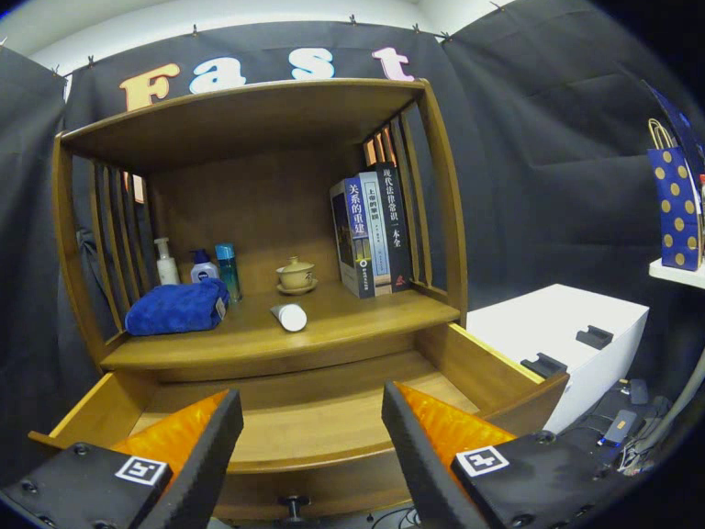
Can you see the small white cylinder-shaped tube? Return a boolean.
true

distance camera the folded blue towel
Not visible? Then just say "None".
42.0 centimeters

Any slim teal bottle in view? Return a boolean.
true

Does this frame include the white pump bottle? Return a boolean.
true

